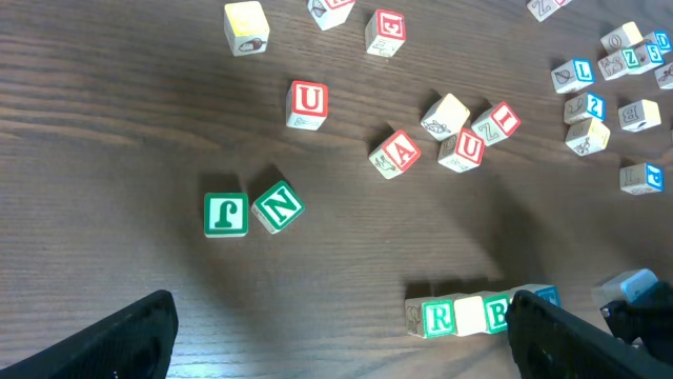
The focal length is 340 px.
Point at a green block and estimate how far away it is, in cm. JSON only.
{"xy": [279, 206], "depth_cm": 26.2}
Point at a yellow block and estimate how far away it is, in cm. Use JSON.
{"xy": [242, 20], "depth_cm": 28.1}
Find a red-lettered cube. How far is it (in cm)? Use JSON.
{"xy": [307, 103], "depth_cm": 28.6}
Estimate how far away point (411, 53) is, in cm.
37.2
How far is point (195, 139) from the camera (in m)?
0.280
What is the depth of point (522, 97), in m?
0.414
